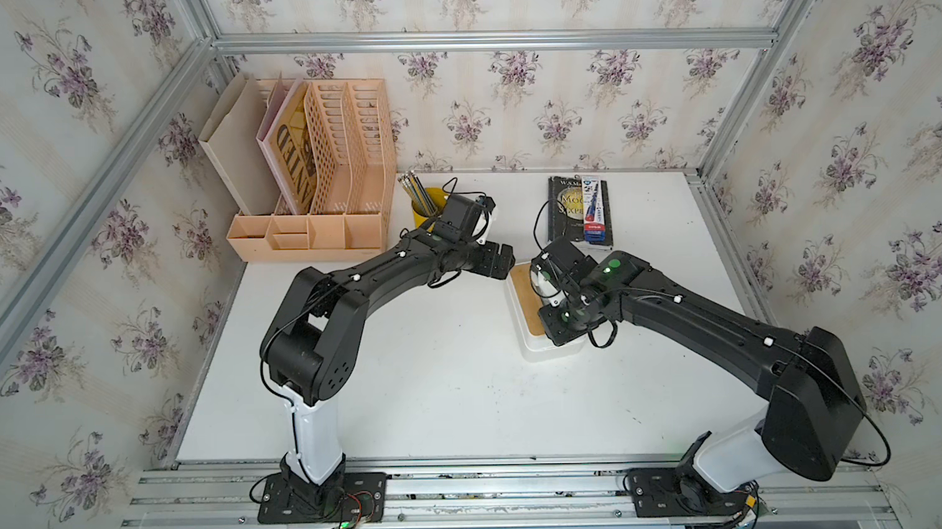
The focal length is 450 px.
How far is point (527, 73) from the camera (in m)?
1.07
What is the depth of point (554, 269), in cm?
66.7
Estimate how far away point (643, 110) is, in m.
1.15
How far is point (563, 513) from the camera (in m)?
0.73
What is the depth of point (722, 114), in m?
1.14
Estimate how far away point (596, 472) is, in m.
0.78
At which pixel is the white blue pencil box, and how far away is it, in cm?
(593, 192), 114.3 cm
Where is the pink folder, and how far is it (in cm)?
(282, 91), 103.7 cm
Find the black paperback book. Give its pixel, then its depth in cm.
(566, 214), 112.2 cm
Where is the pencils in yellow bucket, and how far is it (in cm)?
(415, 191), 98.8 cm
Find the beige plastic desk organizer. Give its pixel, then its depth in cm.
(333, 140), 117.0 cm
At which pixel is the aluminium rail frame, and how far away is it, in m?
(817, 521), 0.763 m
